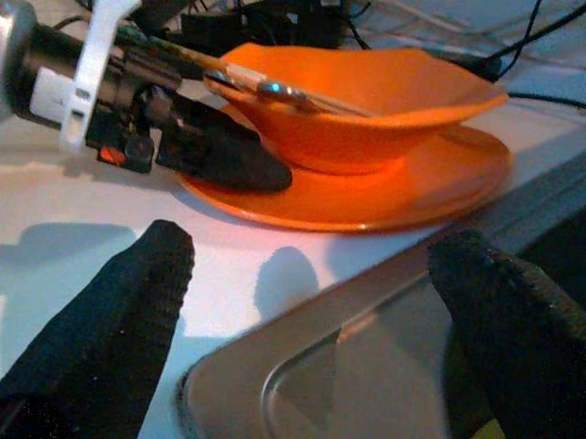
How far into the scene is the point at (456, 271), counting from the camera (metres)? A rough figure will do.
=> ~0.09 metres
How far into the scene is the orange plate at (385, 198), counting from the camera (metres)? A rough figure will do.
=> ~0.23 metres
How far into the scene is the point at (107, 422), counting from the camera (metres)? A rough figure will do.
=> ~0.06 metres
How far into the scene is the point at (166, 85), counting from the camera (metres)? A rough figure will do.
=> ~0.19 metres
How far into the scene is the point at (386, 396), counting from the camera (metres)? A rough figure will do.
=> ~0.13 metres
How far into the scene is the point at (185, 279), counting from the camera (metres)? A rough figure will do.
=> ~0.09 metres
